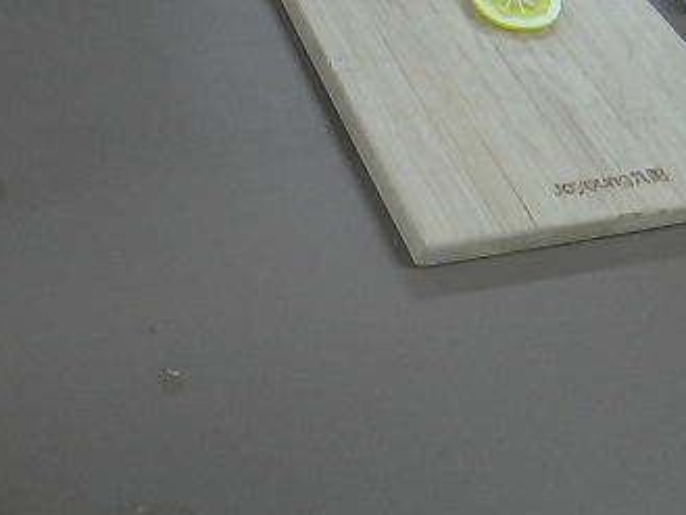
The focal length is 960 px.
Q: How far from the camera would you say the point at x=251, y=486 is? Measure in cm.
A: about 39.7 centimeters
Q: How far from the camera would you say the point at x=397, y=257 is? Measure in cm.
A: about 49.5 centimeters
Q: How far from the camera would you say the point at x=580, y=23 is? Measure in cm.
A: about 63.0 centimeters
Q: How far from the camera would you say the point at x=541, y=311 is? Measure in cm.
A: about 48.7 centimeters
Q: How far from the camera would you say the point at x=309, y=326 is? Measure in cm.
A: about 45.7 centimeters
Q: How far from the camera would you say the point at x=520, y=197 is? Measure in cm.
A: about 51.4 centimeters
